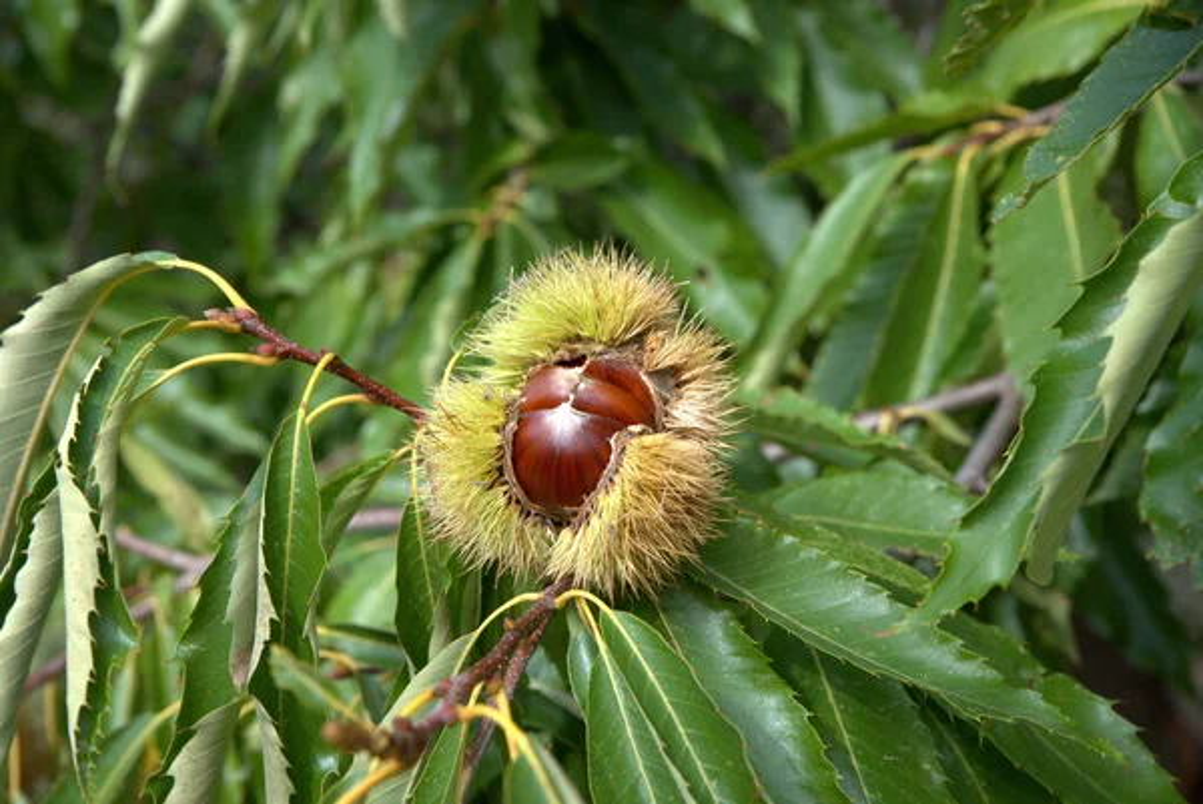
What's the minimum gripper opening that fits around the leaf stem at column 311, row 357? 0.3cm
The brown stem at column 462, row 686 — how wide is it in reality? 0.5cm
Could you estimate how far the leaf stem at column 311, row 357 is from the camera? 42.4cm
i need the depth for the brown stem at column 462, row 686 37.4cm
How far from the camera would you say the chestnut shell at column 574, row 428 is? 40.9cm
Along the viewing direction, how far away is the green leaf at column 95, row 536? 38.9cm
